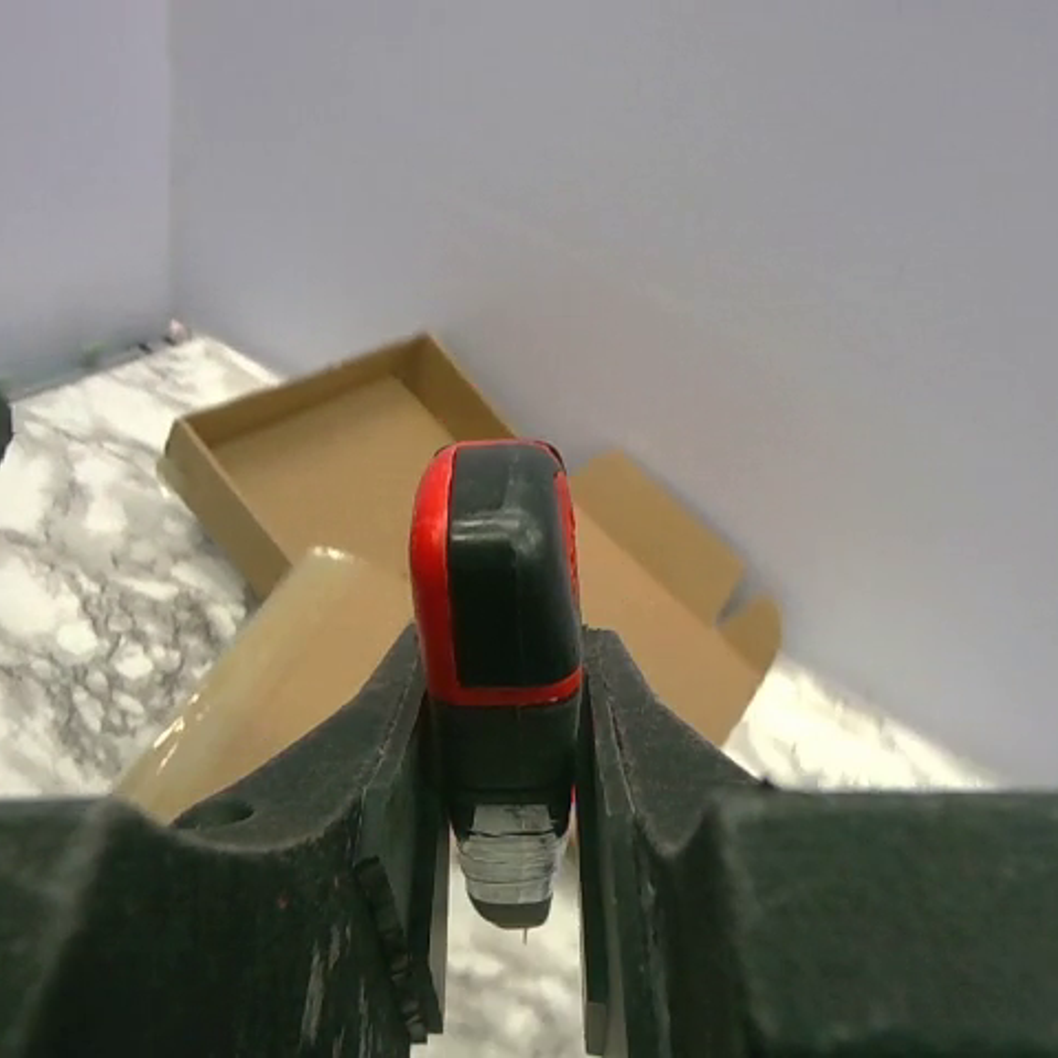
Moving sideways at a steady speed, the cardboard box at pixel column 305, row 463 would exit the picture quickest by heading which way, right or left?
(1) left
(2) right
1
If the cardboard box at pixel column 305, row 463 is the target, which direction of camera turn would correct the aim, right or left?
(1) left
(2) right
1
